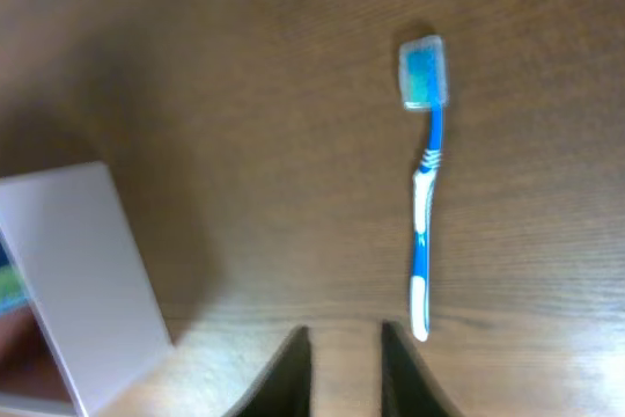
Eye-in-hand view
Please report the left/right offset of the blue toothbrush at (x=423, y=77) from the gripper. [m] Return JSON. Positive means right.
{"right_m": 0.048}

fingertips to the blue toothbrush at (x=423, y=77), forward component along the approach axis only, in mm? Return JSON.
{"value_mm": 153}

